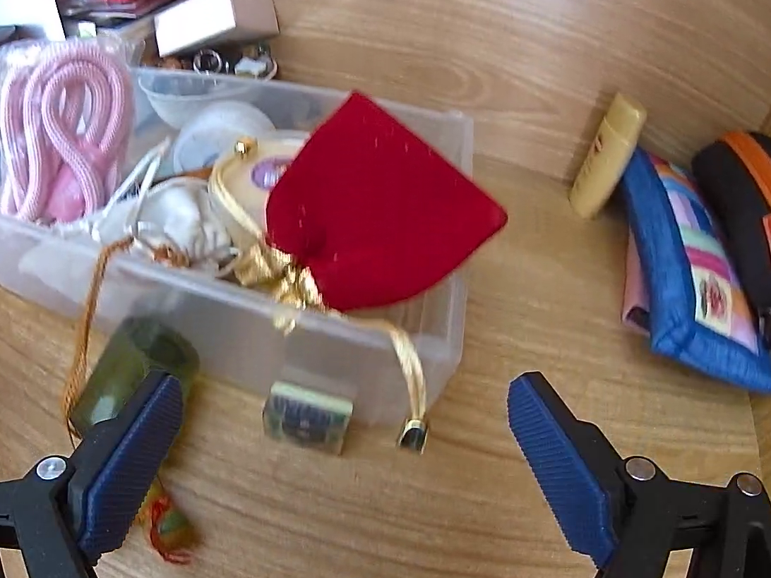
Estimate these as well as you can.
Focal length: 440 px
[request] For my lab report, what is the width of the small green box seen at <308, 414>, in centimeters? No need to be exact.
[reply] About 3 cm across.
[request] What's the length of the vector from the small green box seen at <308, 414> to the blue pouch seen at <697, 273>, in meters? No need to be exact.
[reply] Just about 0.22 m.
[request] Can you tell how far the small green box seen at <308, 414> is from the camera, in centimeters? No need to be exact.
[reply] I'd say 17 cm.
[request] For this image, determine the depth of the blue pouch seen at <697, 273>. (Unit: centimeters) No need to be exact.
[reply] About 19 cm from the camera.
